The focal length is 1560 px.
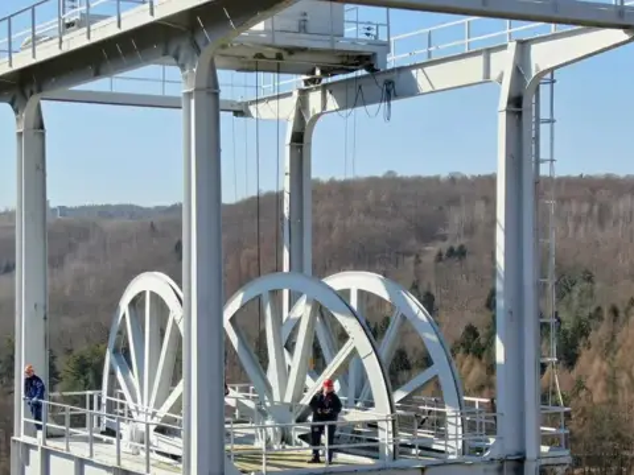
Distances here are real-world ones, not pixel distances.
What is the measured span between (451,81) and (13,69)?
7604 mm

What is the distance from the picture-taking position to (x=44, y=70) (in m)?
27.3

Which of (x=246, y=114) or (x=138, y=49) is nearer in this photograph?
(x=138, y=49)

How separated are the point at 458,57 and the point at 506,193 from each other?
2804mm

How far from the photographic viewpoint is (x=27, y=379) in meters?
28.0

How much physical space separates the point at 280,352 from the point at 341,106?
17.9 feet

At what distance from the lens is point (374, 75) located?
27722 mm

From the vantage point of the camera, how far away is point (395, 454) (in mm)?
23739

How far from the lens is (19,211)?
28950 millimetres

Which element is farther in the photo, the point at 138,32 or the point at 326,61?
the point at 326,61

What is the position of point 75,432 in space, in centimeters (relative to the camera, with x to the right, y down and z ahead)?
(-424, 343, 2745)

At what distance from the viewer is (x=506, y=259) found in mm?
23854

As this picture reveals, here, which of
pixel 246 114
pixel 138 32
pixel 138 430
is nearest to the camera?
pixel 138 32

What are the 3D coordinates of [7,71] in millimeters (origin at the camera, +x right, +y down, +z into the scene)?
(-5444, -2914, 27404)

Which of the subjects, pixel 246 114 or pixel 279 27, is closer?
pixel 279 27

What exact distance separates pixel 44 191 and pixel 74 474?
18.6 ft

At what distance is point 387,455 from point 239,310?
14.9 ft

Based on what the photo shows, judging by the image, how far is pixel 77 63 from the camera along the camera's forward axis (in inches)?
1018

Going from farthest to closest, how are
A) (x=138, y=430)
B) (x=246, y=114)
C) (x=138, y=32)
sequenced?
(x=246, y=114) > (x=138, y=430) > (x=138, y=32)

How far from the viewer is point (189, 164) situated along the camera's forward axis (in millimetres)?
21260

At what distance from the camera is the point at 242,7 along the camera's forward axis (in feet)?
67.0

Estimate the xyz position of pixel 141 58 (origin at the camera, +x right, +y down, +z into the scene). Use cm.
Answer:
(-259, -265, 2305)

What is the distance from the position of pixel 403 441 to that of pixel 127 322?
7.98 m
